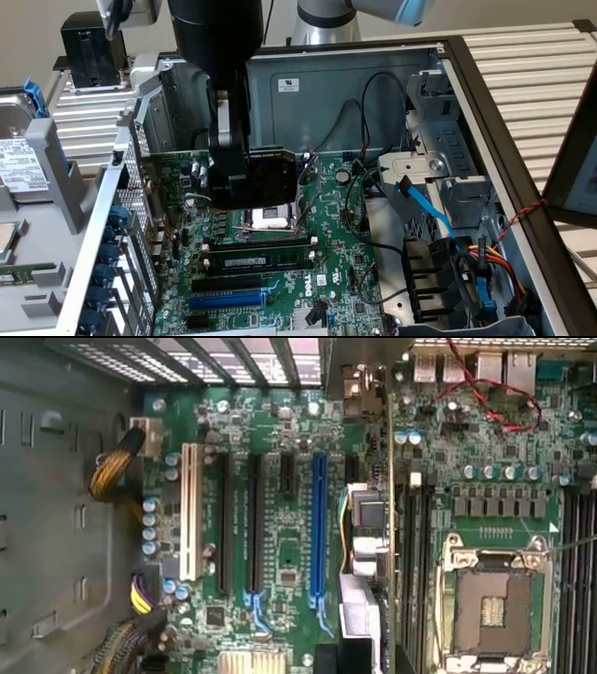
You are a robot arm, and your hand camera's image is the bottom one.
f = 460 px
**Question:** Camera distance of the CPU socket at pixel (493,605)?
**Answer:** 29.7 centimeters

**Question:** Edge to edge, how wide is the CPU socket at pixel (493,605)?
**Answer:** 7.2 centimeters

